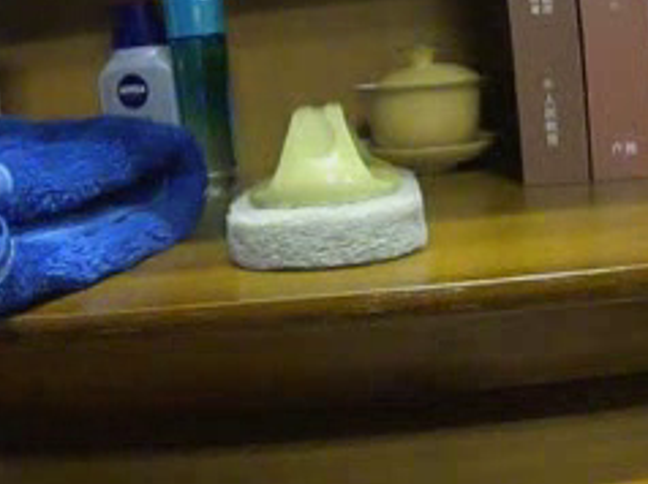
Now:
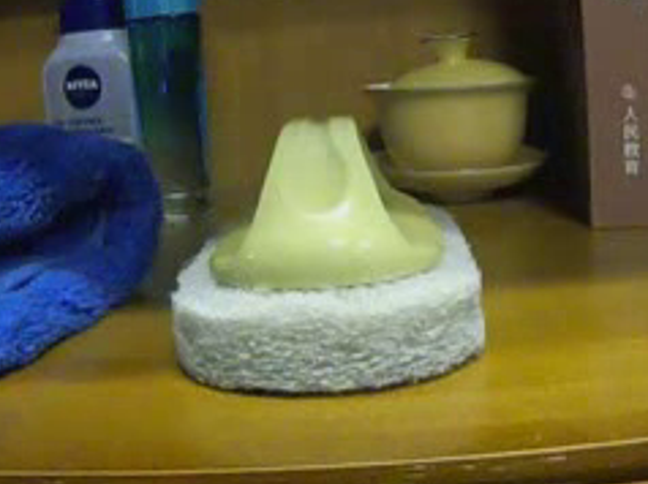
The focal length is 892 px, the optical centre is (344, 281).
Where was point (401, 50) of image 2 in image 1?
[382, 57]
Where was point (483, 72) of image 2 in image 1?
[445, 72]
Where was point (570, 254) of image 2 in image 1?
[511, 204]
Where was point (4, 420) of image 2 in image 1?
[125, 292]
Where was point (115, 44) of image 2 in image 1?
[159, 58]
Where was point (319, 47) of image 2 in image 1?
[318, 56]
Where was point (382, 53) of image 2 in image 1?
[368, 59]
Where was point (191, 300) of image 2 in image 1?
[239, 217]
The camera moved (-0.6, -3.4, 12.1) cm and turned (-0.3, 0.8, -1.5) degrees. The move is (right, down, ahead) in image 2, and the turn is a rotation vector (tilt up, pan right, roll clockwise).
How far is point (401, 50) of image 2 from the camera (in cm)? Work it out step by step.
In image 1: (382, 57)
Lens distortion: too large to triangulate
Depth by eye ≈ 47.2 cm
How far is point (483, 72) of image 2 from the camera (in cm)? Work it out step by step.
In image 1: (445, 72)
Lens distortion: too large to triangulate
Depth by eye ≈ 38.7 cm
